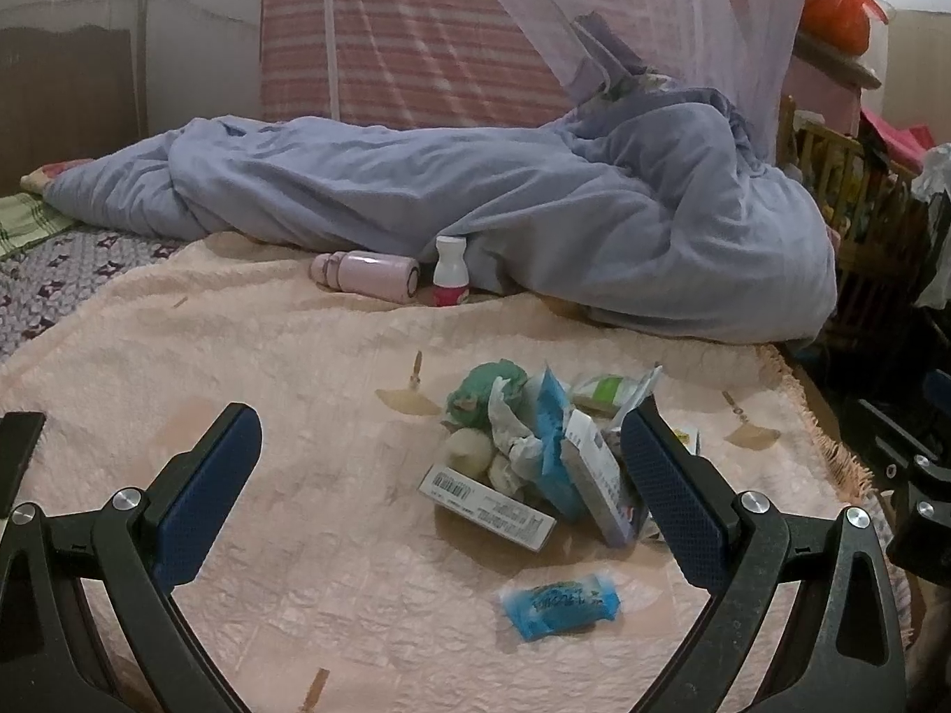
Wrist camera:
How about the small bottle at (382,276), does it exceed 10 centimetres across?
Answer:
nope
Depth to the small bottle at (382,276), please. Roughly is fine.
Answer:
60 centimetres
